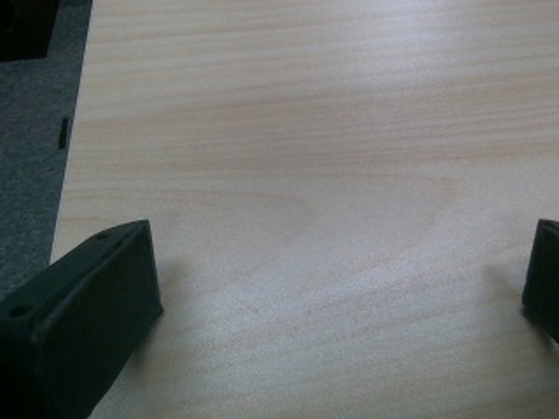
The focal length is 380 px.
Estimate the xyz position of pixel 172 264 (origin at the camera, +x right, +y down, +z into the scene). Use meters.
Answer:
(-0.029, 0.015, 0.105)

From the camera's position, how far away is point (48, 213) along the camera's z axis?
92.9cm

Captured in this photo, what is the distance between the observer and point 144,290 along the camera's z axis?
8.0 centimetres

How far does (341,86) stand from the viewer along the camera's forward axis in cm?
12.9

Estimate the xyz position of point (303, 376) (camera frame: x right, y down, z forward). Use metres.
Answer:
(0.006, 0.040, 0.090)

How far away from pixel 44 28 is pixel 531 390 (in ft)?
4.915

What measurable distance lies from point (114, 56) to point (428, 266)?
0.130 metres

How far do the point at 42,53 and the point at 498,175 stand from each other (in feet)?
4.545

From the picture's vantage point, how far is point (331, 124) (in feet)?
0.402

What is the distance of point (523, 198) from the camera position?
4.21 inches

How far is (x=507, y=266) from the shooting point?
0.098m

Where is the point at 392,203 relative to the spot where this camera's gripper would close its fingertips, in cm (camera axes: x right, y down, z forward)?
(1.6, -0.9, -0.4)

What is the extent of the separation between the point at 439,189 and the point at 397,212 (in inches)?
0.60

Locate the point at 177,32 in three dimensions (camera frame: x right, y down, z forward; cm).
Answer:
(-3.8, -6.7, 14.6)

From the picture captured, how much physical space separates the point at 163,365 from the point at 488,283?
0.085 meters

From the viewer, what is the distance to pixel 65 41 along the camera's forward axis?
119.8 centimetres

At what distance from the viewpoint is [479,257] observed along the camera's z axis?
0.100 metres

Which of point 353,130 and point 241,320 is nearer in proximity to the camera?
point 241,320

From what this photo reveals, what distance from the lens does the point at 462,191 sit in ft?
0.359

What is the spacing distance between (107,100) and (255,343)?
0.095 metres

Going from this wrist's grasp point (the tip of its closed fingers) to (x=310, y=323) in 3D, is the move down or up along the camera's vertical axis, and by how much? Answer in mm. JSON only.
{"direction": "down", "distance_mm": 21}

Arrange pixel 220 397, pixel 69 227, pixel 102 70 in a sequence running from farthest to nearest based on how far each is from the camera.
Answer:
pixel 102 70 > pixel 69 227 > pixel 220 397

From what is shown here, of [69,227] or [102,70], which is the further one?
[102,70]

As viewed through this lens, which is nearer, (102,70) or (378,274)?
(378,274)

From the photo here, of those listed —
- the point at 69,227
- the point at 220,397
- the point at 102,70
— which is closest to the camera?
the point at 220,397

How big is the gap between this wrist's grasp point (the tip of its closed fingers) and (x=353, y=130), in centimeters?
3.5

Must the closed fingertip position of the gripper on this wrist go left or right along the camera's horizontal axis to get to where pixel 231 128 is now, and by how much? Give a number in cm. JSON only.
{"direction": "left", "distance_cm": 3.2}
